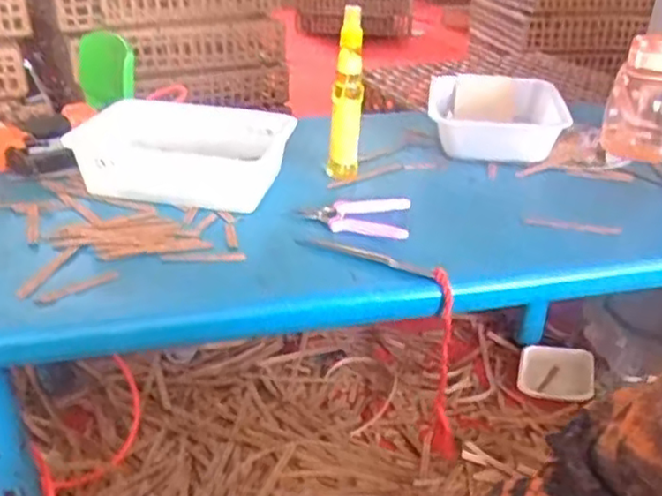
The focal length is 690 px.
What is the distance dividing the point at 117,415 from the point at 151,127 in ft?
1.92

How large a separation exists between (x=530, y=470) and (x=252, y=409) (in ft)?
1.64

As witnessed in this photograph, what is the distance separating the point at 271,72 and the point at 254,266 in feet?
5.87

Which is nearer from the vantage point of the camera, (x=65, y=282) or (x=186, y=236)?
(x=65, y=282)

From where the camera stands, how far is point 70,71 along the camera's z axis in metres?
2.20

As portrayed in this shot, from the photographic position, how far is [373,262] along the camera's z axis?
777 mm

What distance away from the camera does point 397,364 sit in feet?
4.66

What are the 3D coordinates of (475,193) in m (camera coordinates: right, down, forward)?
(0.216, -0.081, 1.036)

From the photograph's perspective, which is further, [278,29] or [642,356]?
[278,29]

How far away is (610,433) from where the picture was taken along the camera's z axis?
0.32m

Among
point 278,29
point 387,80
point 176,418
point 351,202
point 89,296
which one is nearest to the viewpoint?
point 89,296

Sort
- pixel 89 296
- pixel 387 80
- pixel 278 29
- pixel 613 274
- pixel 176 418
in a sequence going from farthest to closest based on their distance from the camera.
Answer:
pixel 278 29
pixel 387 80
pixel 176 418
pixel 613 274
pixel 89 296

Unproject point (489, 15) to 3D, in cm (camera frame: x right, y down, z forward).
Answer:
(59.4, -87.2, 259.6)

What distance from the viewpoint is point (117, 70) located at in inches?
65.43

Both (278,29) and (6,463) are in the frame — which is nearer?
(6,463)

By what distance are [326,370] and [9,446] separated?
70.9cm

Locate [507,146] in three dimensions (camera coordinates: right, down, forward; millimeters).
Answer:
(254, -147, 999)

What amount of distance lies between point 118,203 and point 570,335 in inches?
40.59

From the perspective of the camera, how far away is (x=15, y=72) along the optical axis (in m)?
1.96

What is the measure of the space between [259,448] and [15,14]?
140.9 centimetres

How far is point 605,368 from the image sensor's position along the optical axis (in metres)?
1.40

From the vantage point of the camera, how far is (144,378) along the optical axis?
133.6 cm

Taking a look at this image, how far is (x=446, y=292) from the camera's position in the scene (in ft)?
2.46
